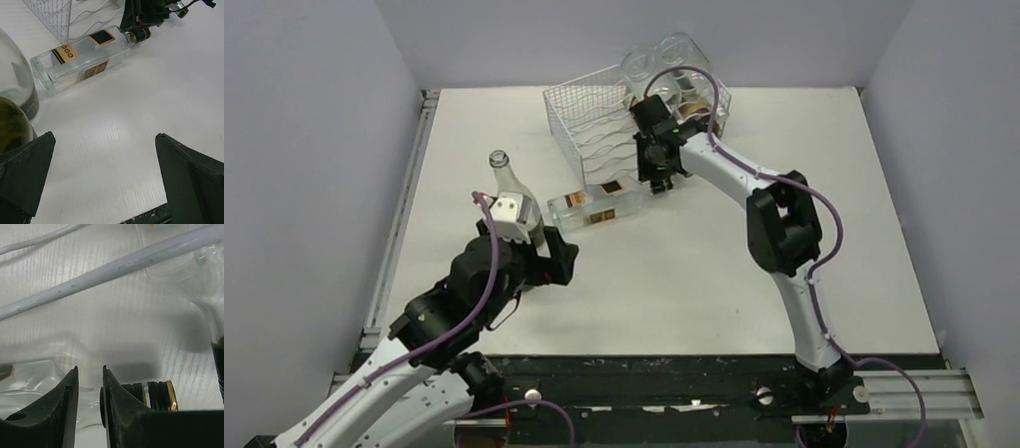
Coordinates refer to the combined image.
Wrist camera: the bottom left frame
is the surface at <174, 321> behind the surface at <123, 405> depth-wise Yes
How far would I have to move to get from the surface at <78, 356> to the surface at <119, 295> in a straight line? I need it in mm. Reply in plain English. That's roughly 61mm.
Find the distance between the surface at <7, 344> and the camera. I need it in mm. Reply in plain English. The camera is 184mm from the surface at <7, 344>.
Range to the surface at <119, 295>? I need it in mm. Reply in plain English. Its depth is about 167mm.
depth from camera for the surface at <185, 385>
I need it in mm. Reply in plain English. Somewhere near 184mm.
Distance of the surface at <64, 339> from the lens? I need it in mm. Reply in plain English. It's about 179mm away.
Is the separation between the surface at <78, 356> and the camera under 100mm? No
